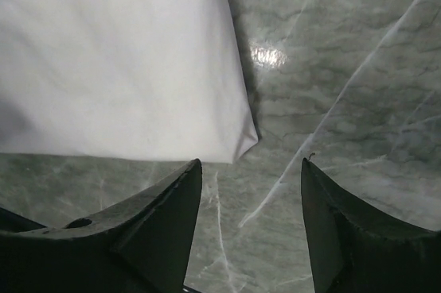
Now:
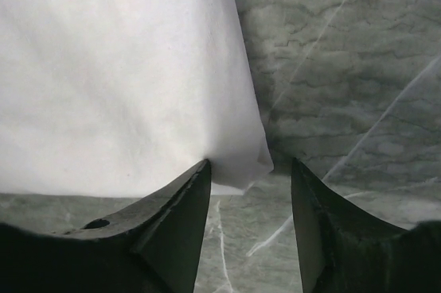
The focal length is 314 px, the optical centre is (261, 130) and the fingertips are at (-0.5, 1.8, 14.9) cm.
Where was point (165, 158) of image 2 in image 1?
[176, 128]
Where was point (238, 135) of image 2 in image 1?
[229, 110]
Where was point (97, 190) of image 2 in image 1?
[126, 152]
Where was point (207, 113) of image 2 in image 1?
[207, 91]
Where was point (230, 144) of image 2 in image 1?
[223, 118]
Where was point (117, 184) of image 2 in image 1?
[140, 148]
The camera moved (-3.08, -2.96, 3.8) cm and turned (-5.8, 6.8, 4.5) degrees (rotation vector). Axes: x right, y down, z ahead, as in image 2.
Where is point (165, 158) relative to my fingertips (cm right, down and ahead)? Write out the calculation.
Same point in image 1: (176, 128)
Lens distortion: small
Corrected for the turn = (176, 128) rotated by (5.8, -6.8, -4.5) degrees = (133, 104)
Parallax in y = 104 - 158 = -54 px
Pixels from centre = 104 - 130 = -26 px
Depth = (focal length * move down - pixels from centre * move ahead) / parallax = (314 * (-2.96) - (-26) * 3.8) / (-54) = (-929.44 - (-98.8)) / (-54) = -830.64 / (-54) = 15.4 cm
Right of the camera = (x - centre x) * depth / focal length = (165 - 261) * 15.4 / 314 = -4.7 cm
Down from the camera = (y - centre y) * depth / focal length = (158 - 130) * 15.4 / 314 = 1.4 cm
Offset = (right, down, depth) - fingertips = (-4.7, 1.4, 15.4) - (-0.5, 1.8, 14.9) = (-4.2, -0.4, 0.5) cm
Would the fingertips close on that exact spot? maybe
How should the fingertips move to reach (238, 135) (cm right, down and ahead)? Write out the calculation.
Same point in image 1: (229, 110)
Lens distortion: small
Corrected for the turn = (229, 110) rotated by (5.8, -6.8, -4.5) degrees = (187, 81)
Parallax in y = 81 - 135 = -54 px
Pixels from centre = 81 - 130 = -49 px
Depth = (focal length * move down - pixels from centre * move ahead) / parallax = (314 * (-2.96) - (-49) * 3.8) / (-54) = (-929.44 - (-186.2)) / (-54) = -743.24 / (-54) = 13.8 cm
Right of the camera = (x - centre x) * depth / focal length = (238 - 261) * 13.8 / 314 = -1.0 cm
Down from the camera = (y - centre y) * depth / focal length = (135 - 130) * 13.8 / 314 = 0.2 cm
Offset = (right, down, depth) - fingertips = (-1.0, 0.2, 13.8) - (-0.5, 1.8, 14.9) = (-0.5, -1.6, -1.1) cm
Would the fingertips close on that exact spot? no
